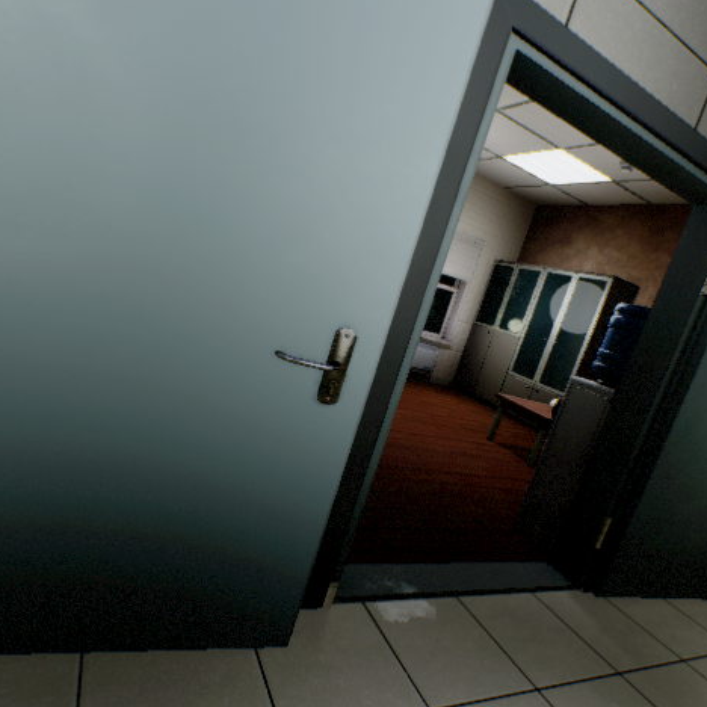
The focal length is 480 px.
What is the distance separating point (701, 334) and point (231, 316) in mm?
2271

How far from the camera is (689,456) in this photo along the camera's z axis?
2467 mm

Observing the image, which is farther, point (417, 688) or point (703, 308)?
point (703, 308)

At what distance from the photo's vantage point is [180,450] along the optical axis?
126cm

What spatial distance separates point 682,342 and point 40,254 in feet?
8.69

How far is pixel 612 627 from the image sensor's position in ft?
7.54

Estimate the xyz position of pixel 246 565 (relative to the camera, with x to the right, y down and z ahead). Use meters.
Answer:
(-0.32, 0.63, 1.42)

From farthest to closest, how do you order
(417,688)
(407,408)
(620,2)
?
(407,408), (620,2), (417,688)

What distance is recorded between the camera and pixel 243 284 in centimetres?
122

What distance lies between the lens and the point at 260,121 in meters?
1.15

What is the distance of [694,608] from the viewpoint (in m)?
2.77

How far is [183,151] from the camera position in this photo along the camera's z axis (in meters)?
1.11

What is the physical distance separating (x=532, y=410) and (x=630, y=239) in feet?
10.8

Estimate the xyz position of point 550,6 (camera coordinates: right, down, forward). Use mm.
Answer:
(633, -1111, 1595)

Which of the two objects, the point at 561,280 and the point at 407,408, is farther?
the point at 561,280

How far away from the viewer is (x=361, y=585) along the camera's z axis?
1.99 metres

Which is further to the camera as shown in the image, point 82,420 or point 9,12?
point 82,420

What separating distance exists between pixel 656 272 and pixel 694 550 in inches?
174

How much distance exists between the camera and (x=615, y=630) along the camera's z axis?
2.28m

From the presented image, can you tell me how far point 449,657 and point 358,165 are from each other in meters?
1.72

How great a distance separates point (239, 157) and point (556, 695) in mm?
2074

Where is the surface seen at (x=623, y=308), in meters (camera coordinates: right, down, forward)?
(1.58, -0.26, 2.85)

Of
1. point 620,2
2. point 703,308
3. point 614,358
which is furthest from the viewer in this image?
point 614,358
